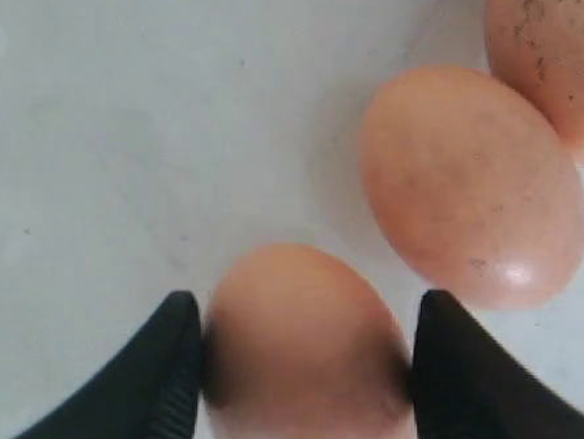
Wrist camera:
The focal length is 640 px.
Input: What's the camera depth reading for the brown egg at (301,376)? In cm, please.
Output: ~9.6 centimeters
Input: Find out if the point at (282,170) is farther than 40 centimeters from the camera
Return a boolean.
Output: false
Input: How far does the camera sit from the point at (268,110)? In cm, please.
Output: ~15.5 centimeters
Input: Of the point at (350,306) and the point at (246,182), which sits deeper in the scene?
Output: the point at (246,182)
